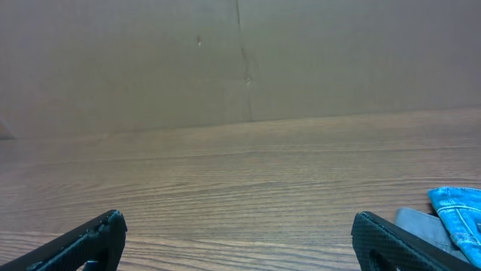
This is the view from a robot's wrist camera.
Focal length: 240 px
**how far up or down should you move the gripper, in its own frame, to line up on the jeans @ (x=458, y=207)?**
Go 11.6 cm down.

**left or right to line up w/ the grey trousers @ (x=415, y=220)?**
Right!

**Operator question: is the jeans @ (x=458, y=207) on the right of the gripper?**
Yes.

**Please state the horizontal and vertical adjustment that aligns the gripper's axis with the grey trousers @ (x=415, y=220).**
Shift 20.0 cm right and 13.2 cm down.

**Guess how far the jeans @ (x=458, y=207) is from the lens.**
Estimated at 27.1 cm.

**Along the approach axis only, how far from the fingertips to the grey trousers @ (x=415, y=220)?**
I'd say 13.9 cm.

